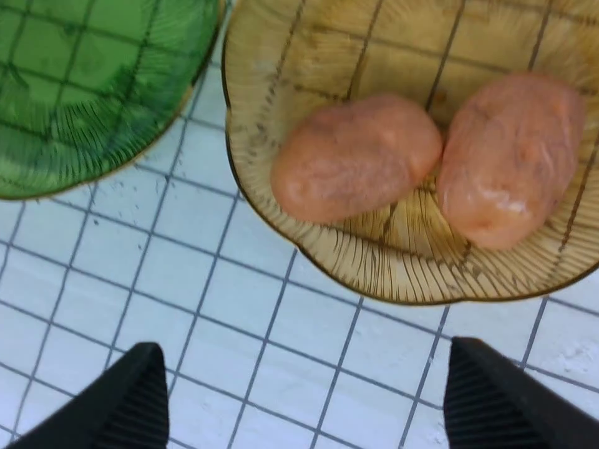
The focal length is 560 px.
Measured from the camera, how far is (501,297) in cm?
29.7

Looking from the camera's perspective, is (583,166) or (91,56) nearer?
(583,166)

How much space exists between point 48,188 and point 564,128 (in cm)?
30.5

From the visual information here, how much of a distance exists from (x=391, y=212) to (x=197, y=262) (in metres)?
0.13

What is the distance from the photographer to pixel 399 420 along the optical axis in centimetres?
33.8

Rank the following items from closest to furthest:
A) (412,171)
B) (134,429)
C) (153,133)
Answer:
(134,429), (412,171), (153,133)

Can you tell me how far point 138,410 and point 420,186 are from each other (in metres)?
0.27

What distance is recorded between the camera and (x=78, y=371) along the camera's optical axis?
1.238 feet

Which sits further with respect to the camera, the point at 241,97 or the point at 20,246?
the point at 20,246

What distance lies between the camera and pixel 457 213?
0.29m

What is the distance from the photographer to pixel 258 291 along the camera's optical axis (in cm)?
35.9

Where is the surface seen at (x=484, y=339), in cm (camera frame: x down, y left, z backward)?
(6.7, -10.8, -33.3)

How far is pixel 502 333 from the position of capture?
33.1 cm

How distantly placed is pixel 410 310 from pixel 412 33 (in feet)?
0.56

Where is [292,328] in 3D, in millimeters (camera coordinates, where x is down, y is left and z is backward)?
(66, 5, -353)

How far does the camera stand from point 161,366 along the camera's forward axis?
0.11m

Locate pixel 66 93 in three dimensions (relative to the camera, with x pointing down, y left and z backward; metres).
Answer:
(-0.092, 0.163, -0.394)

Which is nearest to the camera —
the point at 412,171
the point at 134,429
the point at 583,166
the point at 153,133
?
the point at 134,429

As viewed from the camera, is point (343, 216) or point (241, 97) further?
point (241, 97)

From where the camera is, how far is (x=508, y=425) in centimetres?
8.8

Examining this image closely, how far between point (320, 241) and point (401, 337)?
77mm

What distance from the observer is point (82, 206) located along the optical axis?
0.39m

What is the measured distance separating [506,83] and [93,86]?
26.7cm
